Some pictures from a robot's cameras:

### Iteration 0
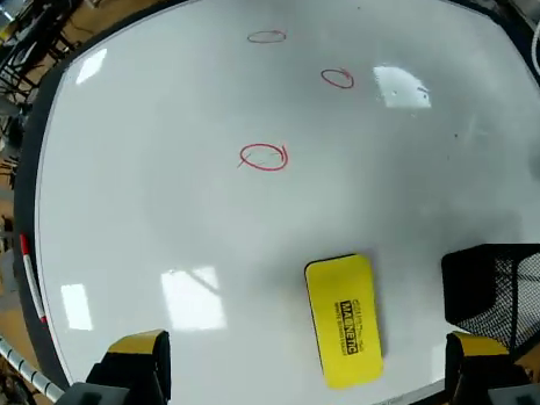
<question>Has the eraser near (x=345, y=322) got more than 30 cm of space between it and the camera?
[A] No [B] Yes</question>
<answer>[A] No</answer>
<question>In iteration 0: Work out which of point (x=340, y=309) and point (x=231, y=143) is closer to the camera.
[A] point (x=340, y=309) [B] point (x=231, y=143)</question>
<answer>[A] point (x=340, y=309)</answer>

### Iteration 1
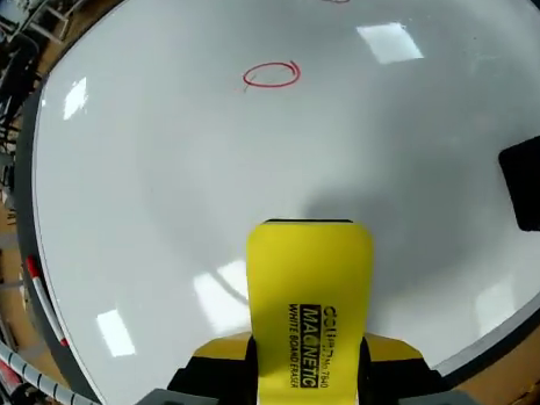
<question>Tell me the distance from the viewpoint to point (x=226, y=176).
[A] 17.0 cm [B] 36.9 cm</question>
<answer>[A] 17.0 cm</answer>
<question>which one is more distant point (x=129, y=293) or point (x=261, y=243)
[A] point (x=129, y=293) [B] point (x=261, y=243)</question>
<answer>[A] point (x=129, y=293)</answer>
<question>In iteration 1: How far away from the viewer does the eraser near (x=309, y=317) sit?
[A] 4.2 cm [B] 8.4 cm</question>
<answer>[B] 8.4 cm</answer>

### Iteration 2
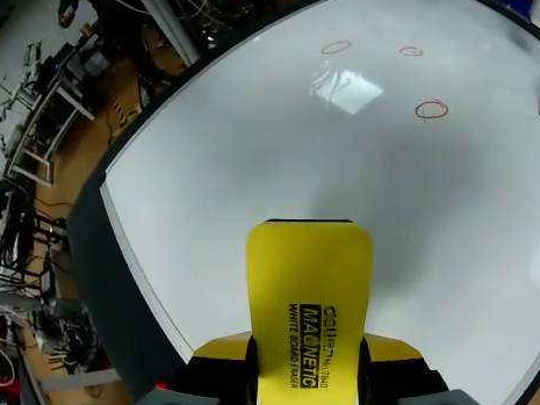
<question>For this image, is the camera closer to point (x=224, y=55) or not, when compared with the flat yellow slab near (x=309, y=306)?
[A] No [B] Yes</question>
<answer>[A] No</answer>
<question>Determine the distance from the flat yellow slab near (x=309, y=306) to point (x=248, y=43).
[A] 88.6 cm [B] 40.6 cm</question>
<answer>[B] 40.6 cm</answer>
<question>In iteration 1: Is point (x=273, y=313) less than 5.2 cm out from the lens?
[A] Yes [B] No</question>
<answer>[B] No</answer>
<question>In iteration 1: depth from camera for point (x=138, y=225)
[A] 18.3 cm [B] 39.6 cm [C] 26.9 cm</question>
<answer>[A] 18.3 cm</answer>
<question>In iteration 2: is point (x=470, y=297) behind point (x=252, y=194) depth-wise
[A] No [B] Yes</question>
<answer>[A] No</answer>
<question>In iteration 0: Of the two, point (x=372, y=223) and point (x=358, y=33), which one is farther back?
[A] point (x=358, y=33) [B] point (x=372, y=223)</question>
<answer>[A] point (x=358, y=33)</answer>
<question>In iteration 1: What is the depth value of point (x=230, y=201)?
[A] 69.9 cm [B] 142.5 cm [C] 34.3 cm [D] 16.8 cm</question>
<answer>[D] 16.8 cm</answer>
